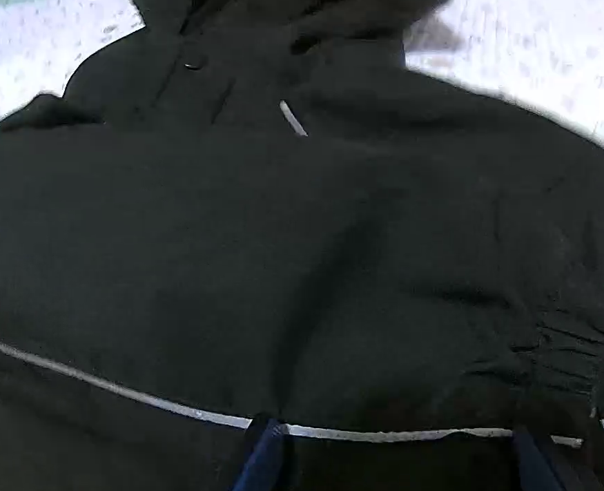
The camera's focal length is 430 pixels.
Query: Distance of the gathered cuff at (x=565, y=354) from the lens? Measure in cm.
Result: That's 11.8 cm.
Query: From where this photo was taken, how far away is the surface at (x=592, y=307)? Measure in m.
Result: It's about 0.123 m away.
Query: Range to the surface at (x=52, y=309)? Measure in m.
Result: Looks like 0.159 m.
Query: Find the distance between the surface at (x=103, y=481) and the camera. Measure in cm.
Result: I'd say 11.5 cm.
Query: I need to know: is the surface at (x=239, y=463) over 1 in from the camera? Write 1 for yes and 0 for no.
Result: 1
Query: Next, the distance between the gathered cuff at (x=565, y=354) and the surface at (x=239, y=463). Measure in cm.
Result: Roughly 10.8 cm.
